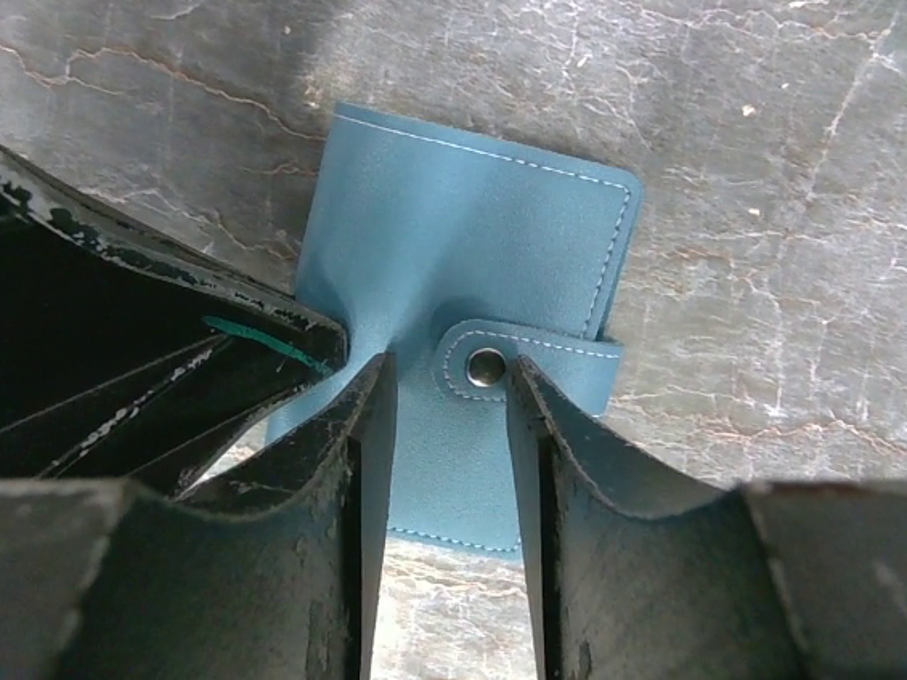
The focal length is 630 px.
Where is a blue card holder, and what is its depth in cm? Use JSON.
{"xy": [464, 250], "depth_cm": 14.4}
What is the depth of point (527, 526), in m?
0.134
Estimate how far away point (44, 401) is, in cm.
9.8
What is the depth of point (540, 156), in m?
0.141
